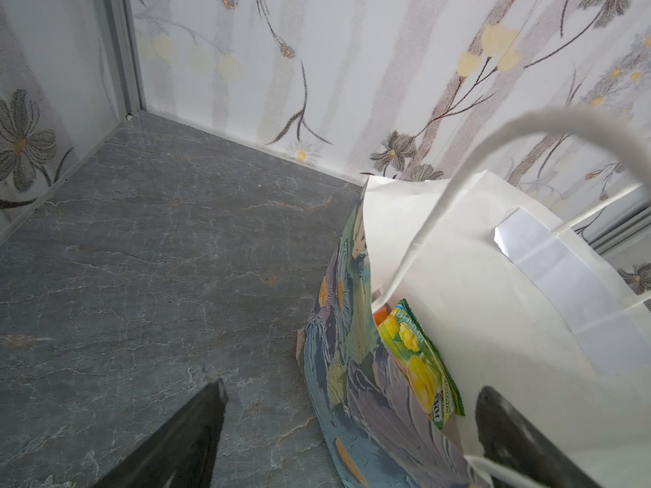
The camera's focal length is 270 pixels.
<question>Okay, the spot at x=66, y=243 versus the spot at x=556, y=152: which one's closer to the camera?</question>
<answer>The spot at x=66, y=243.</answer>
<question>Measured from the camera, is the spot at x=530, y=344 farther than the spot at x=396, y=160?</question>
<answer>No.</answer>
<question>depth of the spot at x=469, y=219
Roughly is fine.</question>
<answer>About 229mm.</answer>
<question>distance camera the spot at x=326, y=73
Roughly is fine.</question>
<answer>About 490mm.</answer>
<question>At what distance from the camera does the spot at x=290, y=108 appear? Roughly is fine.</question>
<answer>About 538mm.</answer>
